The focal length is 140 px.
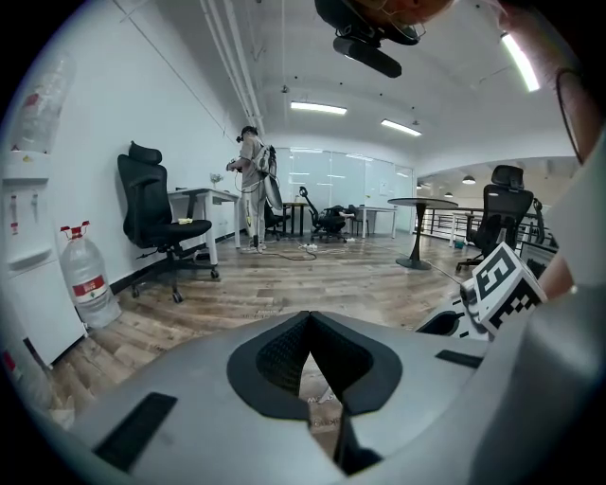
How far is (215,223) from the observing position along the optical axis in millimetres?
2211

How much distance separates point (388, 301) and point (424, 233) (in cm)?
487.8

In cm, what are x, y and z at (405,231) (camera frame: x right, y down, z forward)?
(351.0, -38.8, 450.6)

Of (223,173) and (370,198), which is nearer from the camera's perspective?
(223,173)

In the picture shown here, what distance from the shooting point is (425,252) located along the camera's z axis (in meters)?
1.937

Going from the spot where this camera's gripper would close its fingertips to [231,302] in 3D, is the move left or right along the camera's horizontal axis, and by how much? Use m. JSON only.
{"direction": "left", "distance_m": 0.443}

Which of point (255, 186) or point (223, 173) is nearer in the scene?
point (255, 186)

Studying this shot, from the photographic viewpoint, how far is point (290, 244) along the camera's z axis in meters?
2.275

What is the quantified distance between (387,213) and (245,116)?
4.967 m

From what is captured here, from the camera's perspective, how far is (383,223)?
414.1cm

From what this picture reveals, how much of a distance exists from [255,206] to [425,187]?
6.996 m

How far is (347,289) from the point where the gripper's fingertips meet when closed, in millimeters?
915

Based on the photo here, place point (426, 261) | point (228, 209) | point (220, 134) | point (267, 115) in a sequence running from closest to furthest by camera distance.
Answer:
point (426, 261) < point (220, 134) < point (228, 209) < point (267, 115)

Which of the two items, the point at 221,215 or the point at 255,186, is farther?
the point at 221,215

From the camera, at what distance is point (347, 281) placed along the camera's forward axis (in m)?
1.050

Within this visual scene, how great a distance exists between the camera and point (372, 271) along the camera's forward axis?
1246 mm

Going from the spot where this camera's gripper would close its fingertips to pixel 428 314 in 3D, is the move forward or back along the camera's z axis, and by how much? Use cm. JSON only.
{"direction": "forward", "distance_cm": 50.1}

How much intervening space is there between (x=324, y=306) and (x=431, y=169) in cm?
545.5

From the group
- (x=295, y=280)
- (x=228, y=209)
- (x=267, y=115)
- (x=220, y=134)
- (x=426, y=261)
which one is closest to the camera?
(x=295, y=280)

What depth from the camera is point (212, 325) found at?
544 millimetres

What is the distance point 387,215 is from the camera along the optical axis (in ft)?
13.502

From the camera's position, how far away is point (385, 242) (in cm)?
272.0

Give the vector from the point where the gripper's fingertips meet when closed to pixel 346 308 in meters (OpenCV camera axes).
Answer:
(0.208, 0.311, 0.625)

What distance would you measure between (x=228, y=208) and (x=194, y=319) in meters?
2.654

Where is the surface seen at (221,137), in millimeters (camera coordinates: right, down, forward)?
(-1532, -1873, 1995)

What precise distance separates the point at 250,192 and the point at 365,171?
357.5 cm

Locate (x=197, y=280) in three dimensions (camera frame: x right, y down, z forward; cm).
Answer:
(-84.5, 29.7, 92.9)
